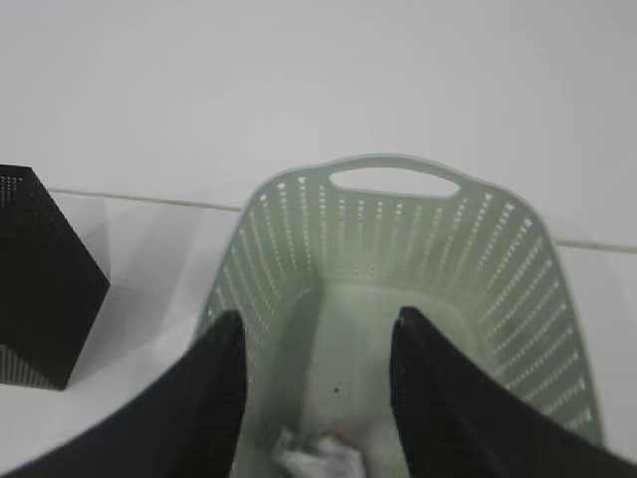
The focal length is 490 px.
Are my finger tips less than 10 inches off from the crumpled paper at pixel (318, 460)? Yes
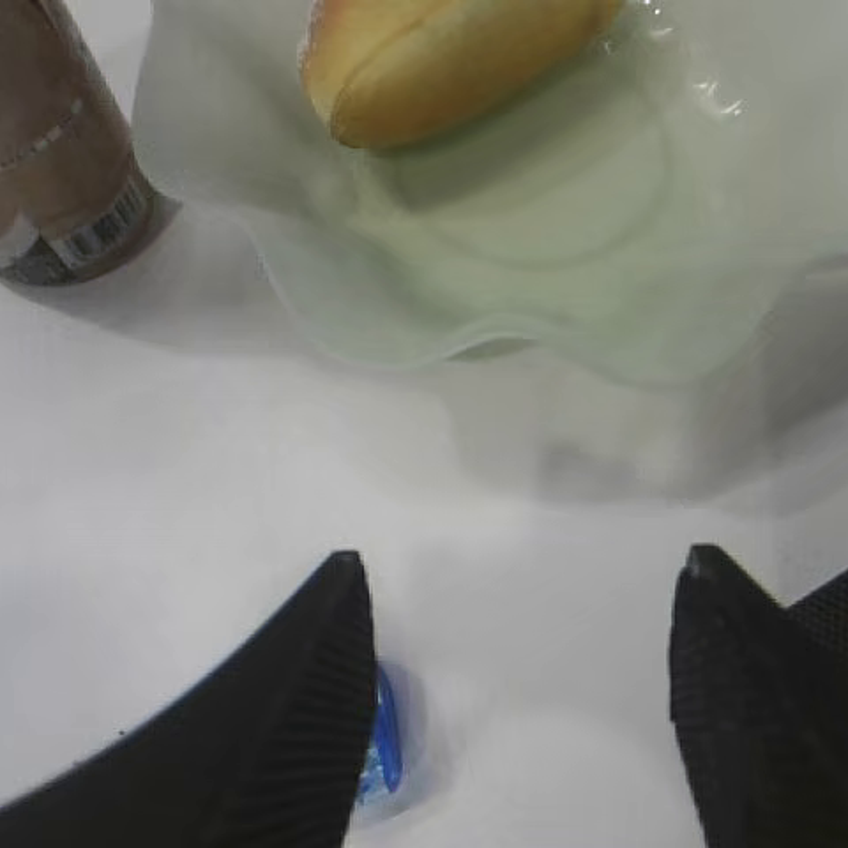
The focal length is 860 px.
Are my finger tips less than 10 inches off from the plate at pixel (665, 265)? Yes
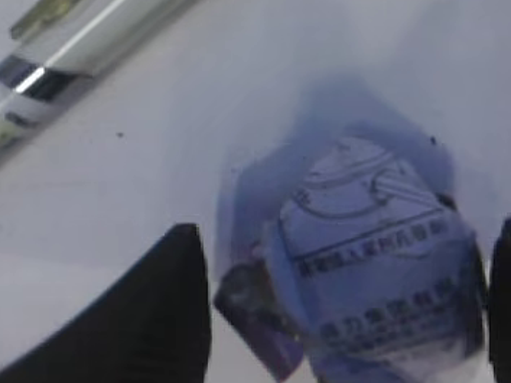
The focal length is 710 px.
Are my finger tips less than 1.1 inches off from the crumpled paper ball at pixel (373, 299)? Yes
